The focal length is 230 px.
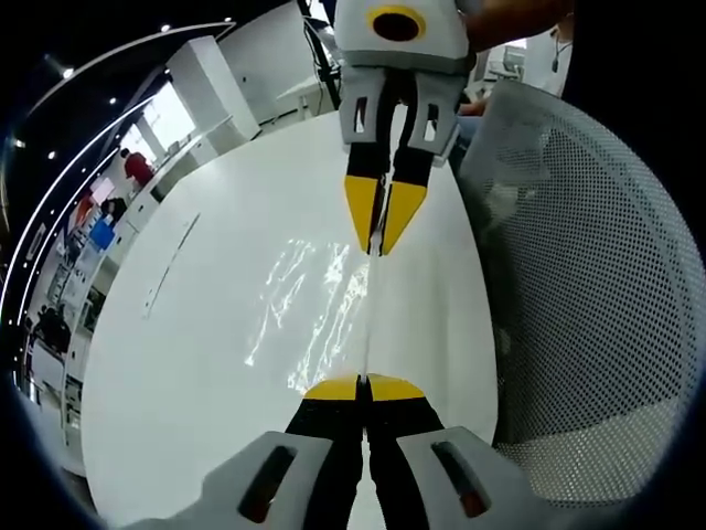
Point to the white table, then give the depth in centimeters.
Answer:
[177, 364], 24.4 centimeters

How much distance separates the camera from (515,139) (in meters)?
0.176

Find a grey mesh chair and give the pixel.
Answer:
[590,276]

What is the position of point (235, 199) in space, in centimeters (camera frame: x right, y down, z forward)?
(-28.5, -15.4, 47.1)

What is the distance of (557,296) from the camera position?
0.434 feet

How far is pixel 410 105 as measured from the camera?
5.16 inches

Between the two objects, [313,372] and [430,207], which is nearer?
[313,372]

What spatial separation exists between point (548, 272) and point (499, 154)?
146 millimetres

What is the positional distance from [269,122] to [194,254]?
4.727 metres

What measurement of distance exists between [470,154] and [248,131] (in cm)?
424.0

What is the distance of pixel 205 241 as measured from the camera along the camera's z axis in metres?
0.406

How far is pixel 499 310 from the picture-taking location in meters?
0.199

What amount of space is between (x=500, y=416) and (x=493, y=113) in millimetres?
320

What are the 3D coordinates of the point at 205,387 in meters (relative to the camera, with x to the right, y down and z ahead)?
(-0.190, 0.150, 0.214)

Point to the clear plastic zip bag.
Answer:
[312, 296]

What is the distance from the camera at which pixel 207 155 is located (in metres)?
2.315

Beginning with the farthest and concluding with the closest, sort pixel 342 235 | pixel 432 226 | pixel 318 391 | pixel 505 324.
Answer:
pixel 342 235, pixel 432 226, pixel 505 324, pixel 318 391

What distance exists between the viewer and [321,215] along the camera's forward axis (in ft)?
1.088

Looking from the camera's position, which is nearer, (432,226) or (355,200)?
(355,200)

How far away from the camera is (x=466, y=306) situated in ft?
0.650
